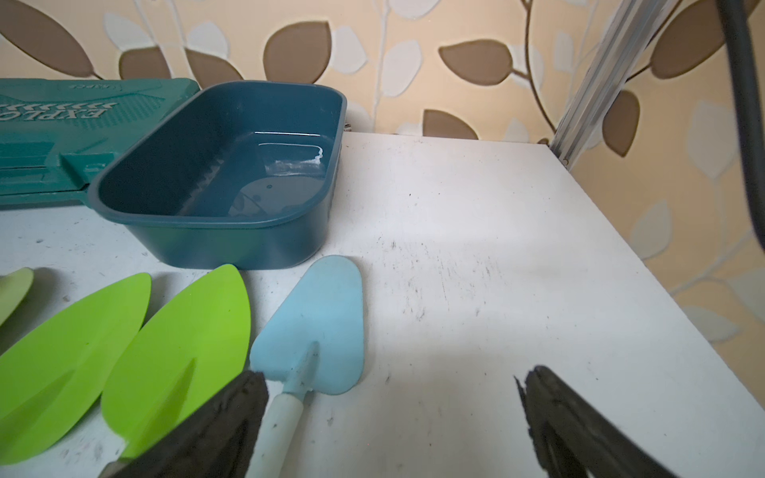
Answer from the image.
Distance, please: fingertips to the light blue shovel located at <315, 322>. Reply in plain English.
Straight-line range from the fingertips to the light blue shovel located at <315, 322>: 114 millimetres.
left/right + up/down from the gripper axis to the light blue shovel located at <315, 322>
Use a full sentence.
The gripper should go 54 millimetres to the left and 53 millimetres down.
